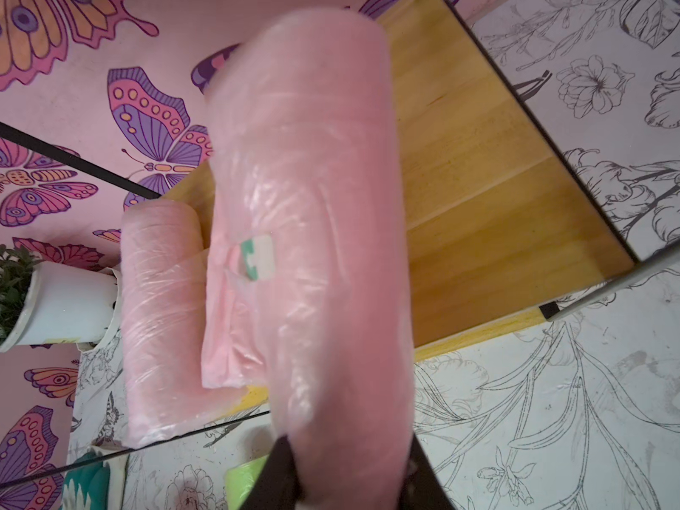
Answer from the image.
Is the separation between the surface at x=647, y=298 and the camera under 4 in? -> no
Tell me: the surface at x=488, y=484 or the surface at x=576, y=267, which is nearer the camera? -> the surface at x=576, y=267
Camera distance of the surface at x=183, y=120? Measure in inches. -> 17.0 in
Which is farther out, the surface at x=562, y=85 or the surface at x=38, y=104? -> the surface at x=38, y=104
